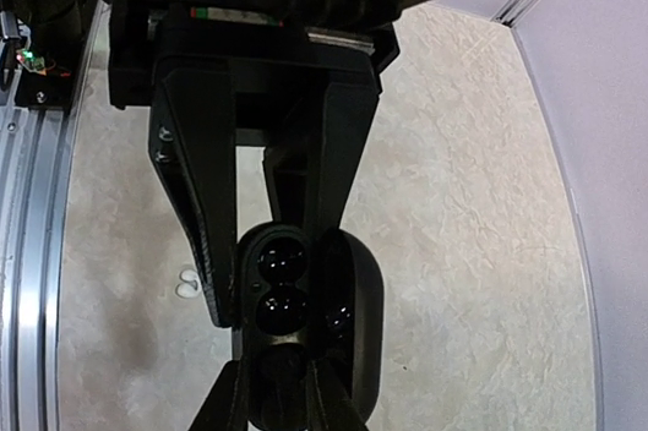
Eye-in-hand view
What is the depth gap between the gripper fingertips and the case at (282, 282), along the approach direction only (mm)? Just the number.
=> 29
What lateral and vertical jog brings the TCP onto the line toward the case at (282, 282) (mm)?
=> right by 2, up by 7
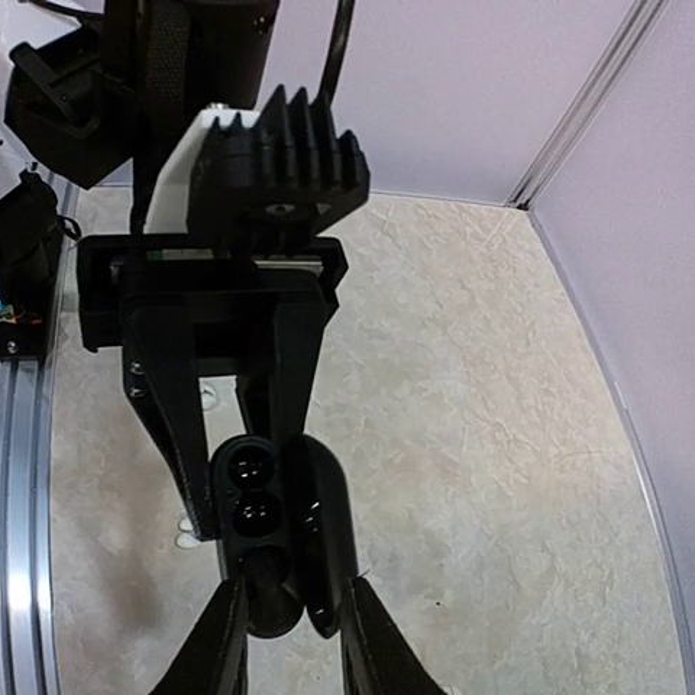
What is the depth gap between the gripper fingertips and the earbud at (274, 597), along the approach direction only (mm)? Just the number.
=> 29
